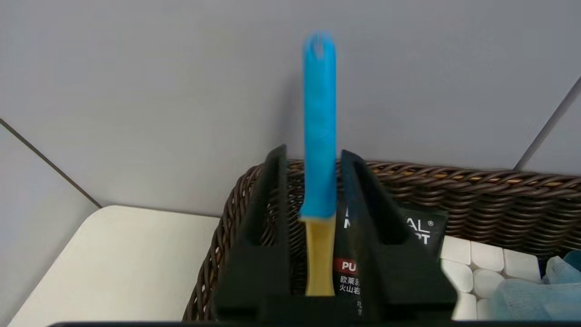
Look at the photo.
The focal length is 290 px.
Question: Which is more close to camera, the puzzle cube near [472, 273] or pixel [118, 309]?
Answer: the puzzle cube near [472, 273]

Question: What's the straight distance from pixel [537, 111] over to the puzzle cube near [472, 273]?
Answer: approx. 10.5 centimetres

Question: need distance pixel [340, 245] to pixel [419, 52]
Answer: approx. 12.2 centimetres

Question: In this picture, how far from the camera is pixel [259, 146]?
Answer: approx. 21.7 centimetres

